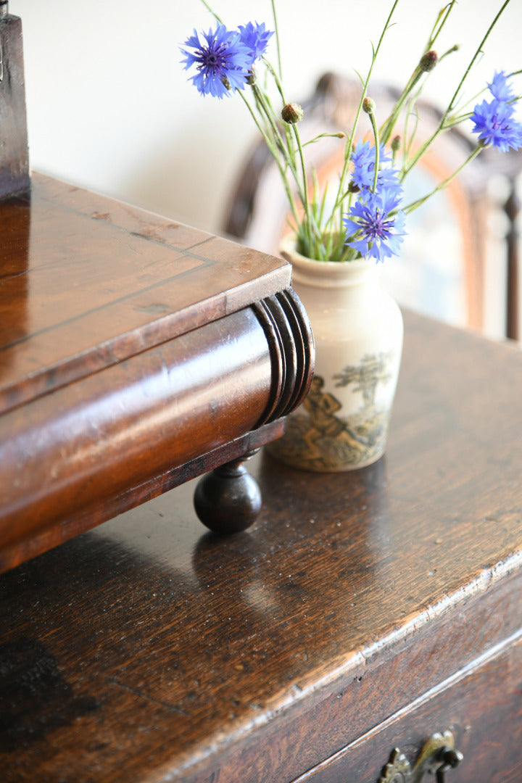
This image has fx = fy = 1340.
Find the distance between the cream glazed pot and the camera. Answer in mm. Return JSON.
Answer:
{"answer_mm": 701}
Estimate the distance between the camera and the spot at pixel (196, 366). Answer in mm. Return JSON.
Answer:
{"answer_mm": 582}
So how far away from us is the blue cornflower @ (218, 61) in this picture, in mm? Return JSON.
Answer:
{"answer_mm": 627}
